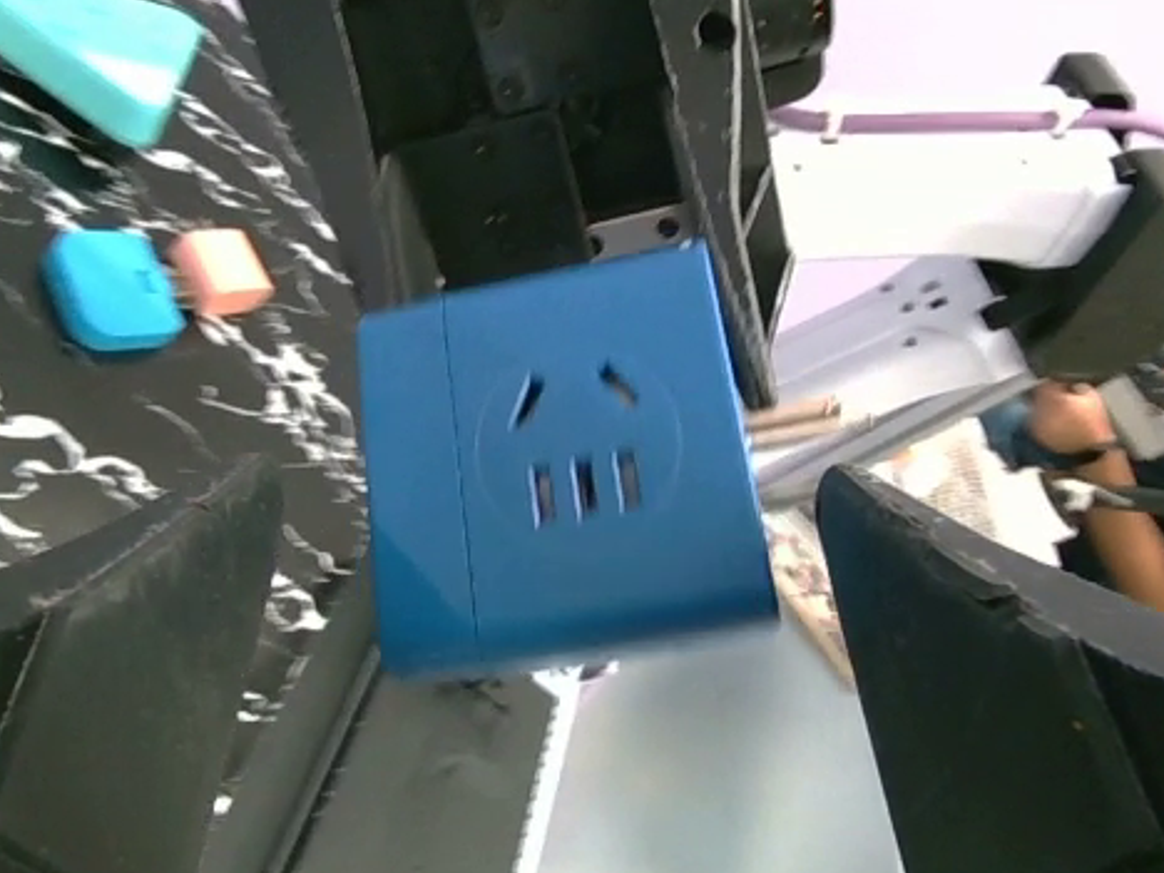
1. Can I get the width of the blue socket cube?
I'd put it at 2.1 inches.
